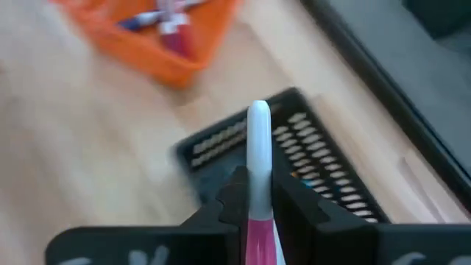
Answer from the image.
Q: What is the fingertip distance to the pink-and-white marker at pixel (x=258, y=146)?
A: approx. 1.5 cm
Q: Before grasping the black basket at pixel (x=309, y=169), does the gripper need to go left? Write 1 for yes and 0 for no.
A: 0
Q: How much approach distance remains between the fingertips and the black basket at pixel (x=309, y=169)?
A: approx. 8.6 cm
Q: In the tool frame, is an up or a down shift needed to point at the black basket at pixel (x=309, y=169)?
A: down
